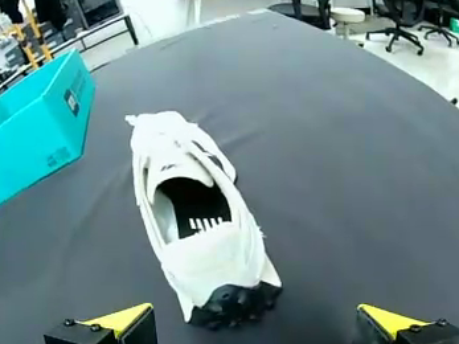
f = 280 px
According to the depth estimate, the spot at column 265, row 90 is 0.485 m from the camera.
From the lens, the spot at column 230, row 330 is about 0.214 m away.
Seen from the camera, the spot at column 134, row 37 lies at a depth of 2.584 m.
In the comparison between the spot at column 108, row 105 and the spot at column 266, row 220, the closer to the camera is the spot at column 266, row 220.
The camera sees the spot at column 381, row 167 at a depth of 0.311 m.
